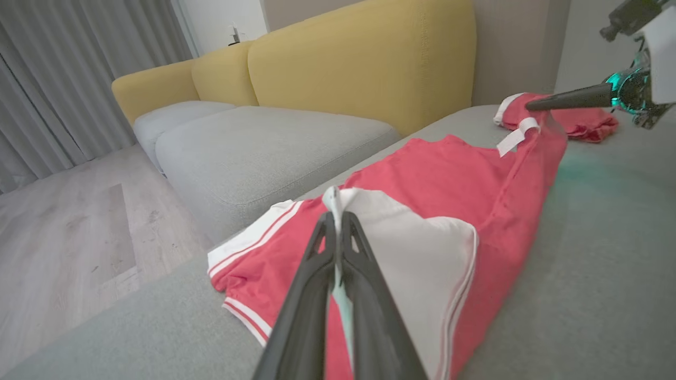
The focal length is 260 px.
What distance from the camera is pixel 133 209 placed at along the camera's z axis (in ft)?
4.541

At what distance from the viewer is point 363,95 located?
0.858 metres

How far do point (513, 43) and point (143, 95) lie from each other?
258.1cm

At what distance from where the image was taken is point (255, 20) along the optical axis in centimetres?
165.2

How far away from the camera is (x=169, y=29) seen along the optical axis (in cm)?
273.5

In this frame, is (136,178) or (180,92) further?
(180,92)

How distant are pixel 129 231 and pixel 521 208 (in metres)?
1.497

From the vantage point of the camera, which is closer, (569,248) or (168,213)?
(569,248)

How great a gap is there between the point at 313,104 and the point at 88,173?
232.2 centimetres

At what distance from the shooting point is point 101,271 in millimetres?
968

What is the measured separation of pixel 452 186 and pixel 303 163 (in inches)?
13.94

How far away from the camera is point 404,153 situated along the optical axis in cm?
44.5

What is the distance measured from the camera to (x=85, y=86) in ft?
7.951

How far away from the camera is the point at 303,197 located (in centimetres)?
44.9

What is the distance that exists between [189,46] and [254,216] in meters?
3.295

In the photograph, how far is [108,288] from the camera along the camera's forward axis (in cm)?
87.3

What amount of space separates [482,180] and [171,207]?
144.2cm

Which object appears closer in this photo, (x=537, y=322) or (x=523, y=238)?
(x=537, y=322)

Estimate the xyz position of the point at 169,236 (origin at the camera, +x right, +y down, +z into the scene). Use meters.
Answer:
(-0.721, 0.153, 1.090)

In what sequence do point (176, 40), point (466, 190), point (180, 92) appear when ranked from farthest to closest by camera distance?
point (176, 40), point (180, 92), point (466, 190)

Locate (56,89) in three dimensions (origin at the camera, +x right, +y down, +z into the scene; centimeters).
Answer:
(-267.5, -106.0, 229.3)

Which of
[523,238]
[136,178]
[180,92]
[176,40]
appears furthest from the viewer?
[176,40]

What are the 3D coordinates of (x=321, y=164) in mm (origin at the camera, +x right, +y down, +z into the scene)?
(-38, -86, 600)
